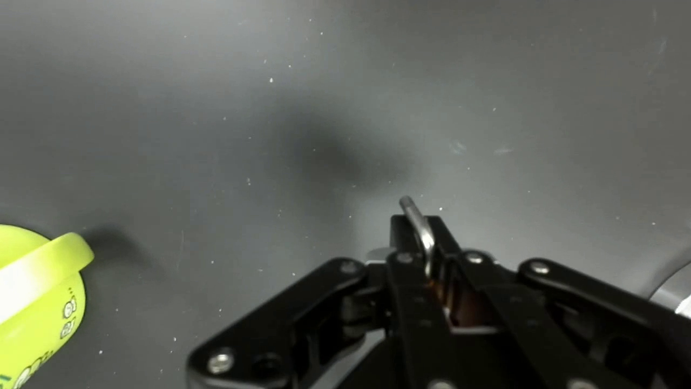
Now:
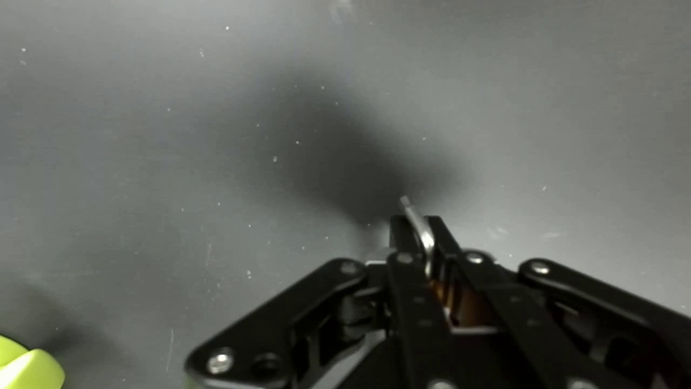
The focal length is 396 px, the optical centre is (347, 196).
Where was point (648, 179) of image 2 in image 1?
[580, 104]
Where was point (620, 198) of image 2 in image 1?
[558, 119]
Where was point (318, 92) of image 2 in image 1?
[307, 24]
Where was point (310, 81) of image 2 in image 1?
[300, 15]
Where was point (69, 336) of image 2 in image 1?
[95, 236]
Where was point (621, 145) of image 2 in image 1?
[556, 74]
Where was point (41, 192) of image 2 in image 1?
[77, 105]
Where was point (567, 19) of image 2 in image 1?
out of view
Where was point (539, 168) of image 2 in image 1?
[489, 93]
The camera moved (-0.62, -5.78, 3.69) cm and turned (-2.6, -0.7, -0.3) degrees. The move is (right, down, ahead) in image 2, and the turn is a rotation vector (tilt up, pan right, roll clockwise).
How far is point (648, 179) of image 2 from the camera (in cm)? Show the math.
Match in image 1: (580, 104)
Lens distortion: small
Without the rotation = (580, 104) rotated by (2.6, 0.7, 0.3) degrees = (590, 85)
Shift in y = 85 - 179 = -94 px
Pixels from centre = 85 - 196 = -111 px
Depth = (focal length · move down - pixels from centre · move ahead) / shift = (396 · (-5.78) - (-111) · 3.69) / (-94) = (-2288.88 - (-409.59)) / (-94) = -1879.29 / (-94) = 20.0 cm
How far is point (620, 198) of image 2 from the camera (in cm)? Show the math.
Match in image 1: (558, 119)
Lens distortion: small
Without the rotation = (558, 119) rotated by (2.6, 0.7, 0.3) degrees = (567, 101)
Shift in y = 101 - 198 = -97 px
Pixels from centre = 101 - 196 = -95 px
Depth = (focal length · move down - pixels from centre · move ahead) / shift = (396 · (-5.78) - (-95) · 3.69) / (-97) = (-2288.88 - (-350.55)) / (-97) = -1938.33 / (-97) = 20.0 cm
